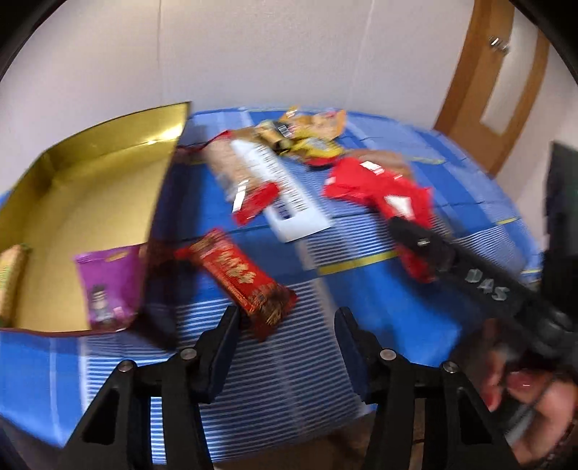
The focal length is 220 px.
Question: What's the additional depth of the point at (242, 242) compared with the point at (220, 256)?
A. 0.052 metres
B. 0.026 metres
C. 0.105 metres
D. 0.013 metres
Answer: B

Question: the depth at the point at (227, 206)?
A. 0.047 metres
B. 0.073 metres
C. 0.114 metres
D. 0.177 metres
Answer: D

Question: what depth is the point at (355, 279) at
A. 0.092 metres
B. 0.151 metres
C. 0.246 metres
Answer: B

